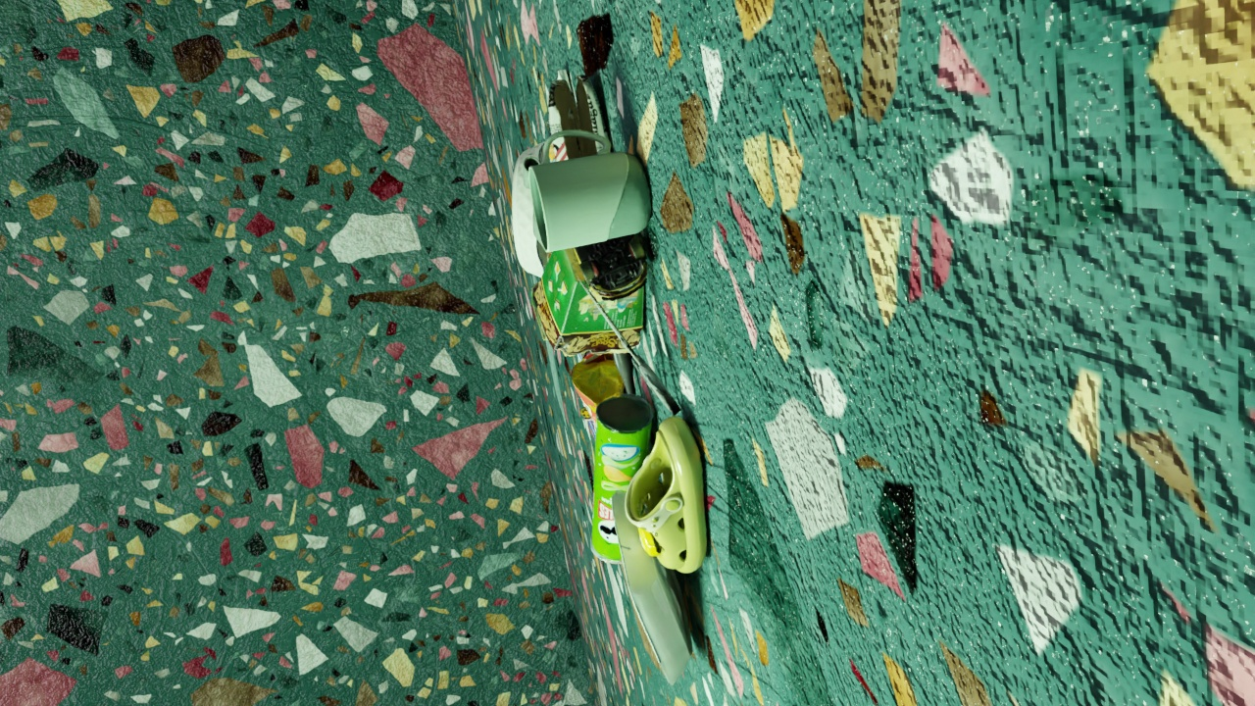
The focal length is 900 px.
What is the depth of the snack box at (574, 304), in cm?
101.4
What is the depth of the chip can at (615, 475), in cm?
113.8
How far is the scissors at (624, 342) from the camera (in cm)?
94.0
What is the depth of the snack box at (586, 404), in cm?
147.2
